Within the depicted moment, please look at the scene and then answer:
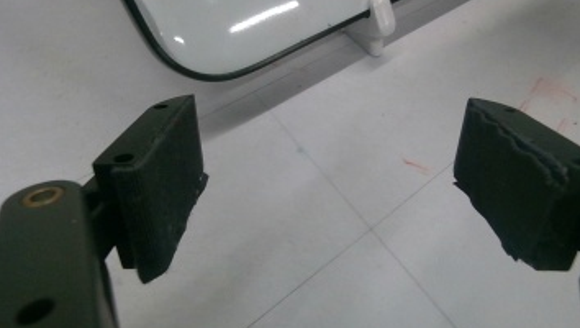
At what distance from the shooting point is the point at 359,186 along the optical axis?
0.545 ft

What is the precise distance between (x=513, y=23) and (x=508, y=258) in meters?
0.171

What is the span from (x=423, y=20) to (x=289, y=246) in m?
0.175

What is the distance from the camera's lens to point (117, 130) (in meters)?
0.173

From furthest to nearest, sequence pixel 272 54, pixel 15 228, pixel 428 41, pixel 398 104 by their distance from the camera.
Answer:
pixel 428 41
pixel 398 104
pixel 272 54
pixel 15 228

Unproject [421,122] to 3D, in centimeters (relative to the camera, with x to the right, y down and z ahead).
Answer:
(7.1, -2.2, 18.7)

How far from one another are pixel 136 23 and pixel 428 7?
0.624ft

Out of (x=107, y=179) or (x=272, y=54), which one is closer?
(x=107, y=179)

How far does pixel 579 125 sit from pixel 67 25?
0.974 ft

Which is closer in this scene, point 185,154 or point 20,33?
point 185,154

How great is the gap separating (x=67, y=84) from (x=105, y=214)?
141 millimetres

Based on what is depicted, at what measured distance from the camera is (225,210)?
156 millimetres

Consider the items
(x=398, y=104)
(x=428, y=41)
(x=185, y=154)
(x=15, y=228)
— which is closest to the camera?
(x=15, y=228)

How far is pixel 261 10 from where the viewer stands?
0.516 feet

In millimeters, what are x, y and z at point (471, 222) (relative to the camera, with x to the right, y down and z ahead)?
(84, 27, 161)

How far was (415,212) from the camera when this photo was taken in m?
0.161

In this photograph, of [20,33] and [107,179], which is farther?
[20,33]

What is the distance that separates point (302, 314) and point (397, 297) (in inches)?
1.53

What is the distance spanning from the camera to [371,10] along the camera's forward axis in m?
0.185

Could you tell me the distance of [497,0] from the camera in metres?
0.245

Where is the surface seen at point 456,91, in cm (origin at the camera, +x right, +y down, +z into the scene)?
(9.6, -4.2, 19.9)

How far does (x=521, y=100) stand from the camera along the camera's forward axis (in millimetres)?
199

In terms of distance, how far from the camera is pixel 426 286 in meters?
0.145
